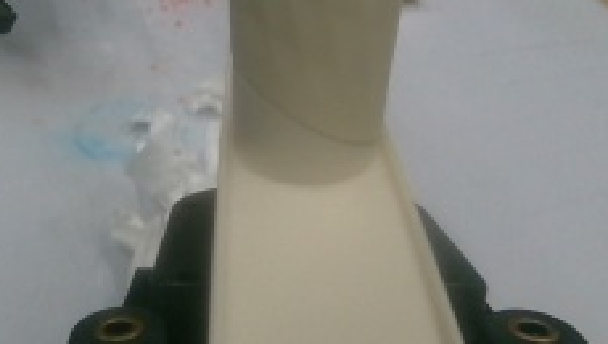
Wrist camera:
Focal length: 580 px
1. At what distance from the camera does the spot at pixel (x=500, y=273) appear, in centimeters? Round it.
26 cm
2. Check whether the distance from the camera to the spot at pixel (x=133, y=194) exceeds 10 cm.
yes
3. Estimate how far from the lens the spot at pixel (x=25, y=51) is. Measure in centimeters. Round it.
29 cm
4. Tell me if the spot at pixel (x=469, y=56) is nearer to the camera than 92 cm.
yes
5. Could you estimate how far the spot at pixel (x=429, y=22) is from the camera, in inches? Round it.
16 in
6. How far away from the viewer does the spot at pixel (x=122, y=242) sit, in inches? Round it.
9 in
